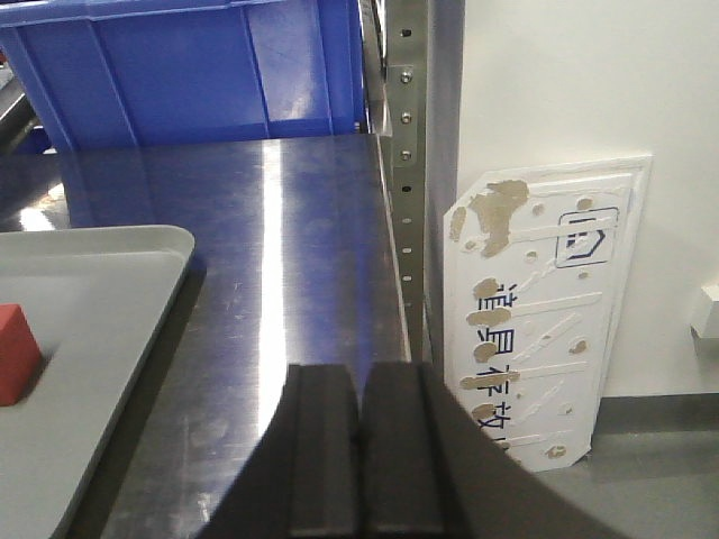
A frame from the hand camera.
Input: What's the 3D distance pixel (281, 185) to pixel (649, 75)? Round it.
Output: Just about 57 cm.
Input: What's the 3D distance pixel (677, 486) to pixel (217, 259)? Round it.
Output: Just about 107 cm.
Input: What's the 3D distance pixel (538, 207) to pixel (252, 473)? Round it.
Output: Just about 81 cm.
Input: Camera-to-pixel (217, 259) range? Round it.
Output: That's 38 cm.
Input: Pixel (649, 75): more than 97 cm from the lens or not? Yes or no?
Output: No.
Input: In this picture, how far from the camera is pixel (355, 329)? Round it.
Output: Roughly 31 cm.
